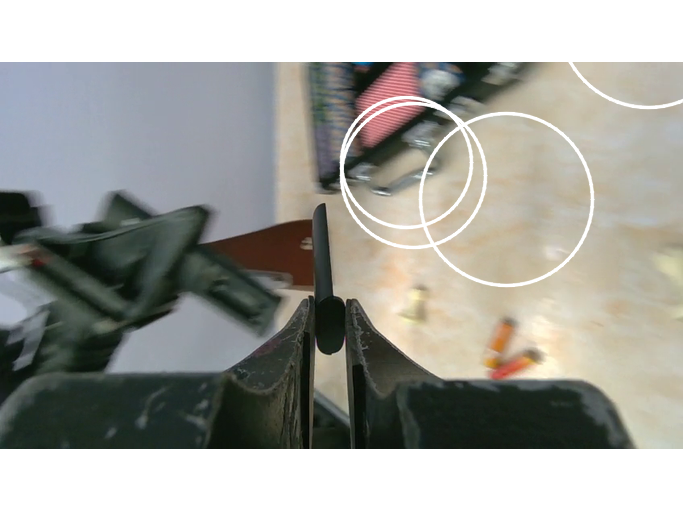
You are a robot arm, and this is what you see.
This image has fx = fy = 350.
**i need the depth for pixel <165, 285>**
Roughly 251 millimeters.

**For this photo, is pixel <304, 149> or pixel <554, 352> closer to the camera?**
Pixel <554, 352>.

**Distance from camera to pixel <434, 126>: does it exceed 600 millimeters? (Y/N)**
N.

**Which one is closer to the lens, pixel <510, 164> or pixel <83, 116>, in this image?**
Pixel <510, 164>.

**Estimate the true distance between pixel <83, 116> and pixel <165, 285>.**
Roughly 514 millimeters.

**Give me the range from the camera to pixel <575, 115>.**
Roughly 238 millimeters.

